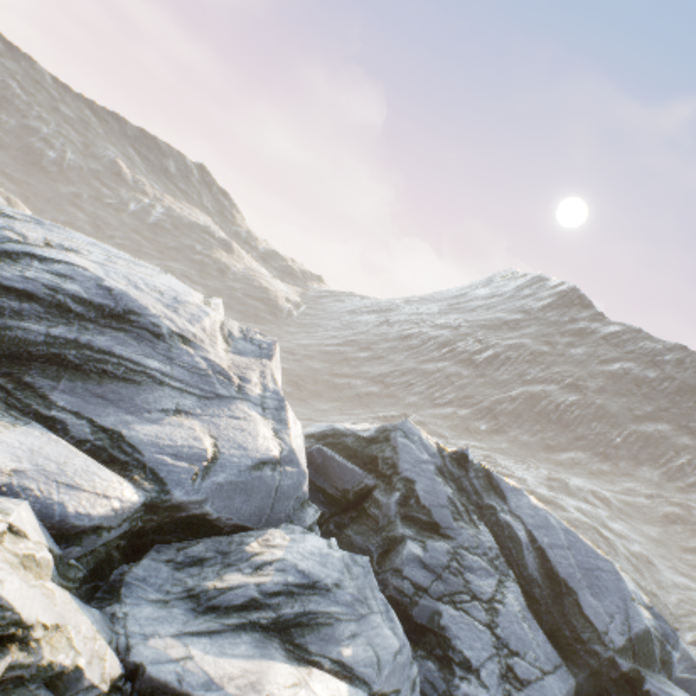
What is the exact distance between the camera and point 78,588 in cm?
1136

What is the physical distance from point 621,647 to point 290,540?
38.4ft

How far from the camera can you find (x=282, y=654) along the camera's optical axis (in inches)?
433

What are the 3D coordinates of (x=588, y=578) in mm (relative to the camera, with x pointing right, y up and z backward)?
(8792, -8470, -18345)

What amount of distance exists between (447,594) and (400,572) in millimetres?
1548

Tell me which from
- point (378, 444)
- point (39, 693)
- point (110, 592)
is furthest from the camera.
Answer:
point (378, 444)

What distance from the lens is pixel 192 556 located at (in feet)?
41.9

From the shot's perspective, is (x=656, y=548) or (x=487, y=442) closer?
(x=656, y=548)

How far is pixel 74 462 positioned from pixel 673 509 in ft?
230

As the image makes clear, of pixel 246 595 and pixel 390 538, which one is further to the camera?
pixel 390 538

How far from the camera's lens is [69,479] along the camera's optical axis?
10854 mm

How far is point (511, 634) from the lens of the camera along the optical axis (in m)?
15.0

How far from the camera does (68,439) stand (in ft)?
42.1

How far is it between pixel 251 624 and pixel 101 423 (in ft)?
19.2

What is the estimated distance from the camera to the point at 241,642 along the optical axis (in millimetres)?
10864

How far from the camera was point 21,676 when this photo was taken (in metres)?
7.56

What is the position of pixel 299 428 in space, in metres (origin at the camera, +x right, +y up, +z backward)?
(-1.57, -2.85, -18.33)

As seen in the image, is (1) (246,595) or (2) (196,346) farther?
(2) (196,346)

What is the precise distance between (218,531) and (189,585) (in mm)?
1918

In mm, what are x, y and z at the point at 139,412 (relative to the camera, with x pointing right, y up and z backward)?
(-5322, -1756, -14428)

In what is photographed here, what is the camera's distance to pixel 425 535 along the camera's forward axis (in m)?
17.5

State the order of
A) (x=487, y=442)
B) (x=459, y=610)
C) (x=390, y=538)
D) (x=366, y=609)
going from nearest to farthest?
1. (x=366, y=609)
2. (x=459, y=610)
3. (x=390, y=538)
4. (x=487, y=442)

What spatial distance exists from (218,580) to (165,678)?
9.12 ft
